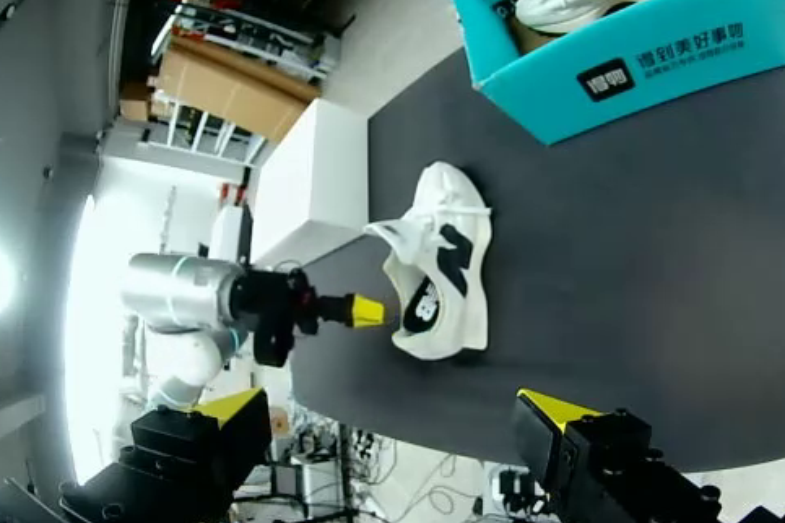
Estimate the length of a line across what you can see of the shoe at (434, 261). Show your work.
Physical span ≈ 14.0 cm
Endpoints: (387, 274), (486, 249)
Span in pixels = √((486 − 387)² + (274 − 249)²) = 102 px
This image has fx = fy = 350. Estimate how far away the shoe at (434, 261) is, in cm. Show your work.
Depth = focal length × physical span / span in pixels = 350 × 14.0 / 102 = 48.0 cm
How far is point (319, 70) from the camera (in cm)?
312.0
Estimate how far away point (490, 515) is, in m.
1.020
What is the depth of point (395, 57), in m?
2.201
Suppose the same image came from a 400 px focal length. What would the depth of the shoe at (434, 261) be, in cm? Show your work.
Depth = focal length × physical span / span in pixels = 400 × 14.0 / 102 = 54.9 cm
